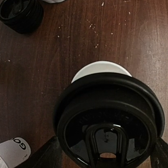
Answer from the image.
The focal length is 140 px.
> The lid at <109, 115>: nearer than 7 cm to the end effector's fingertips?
Yep.
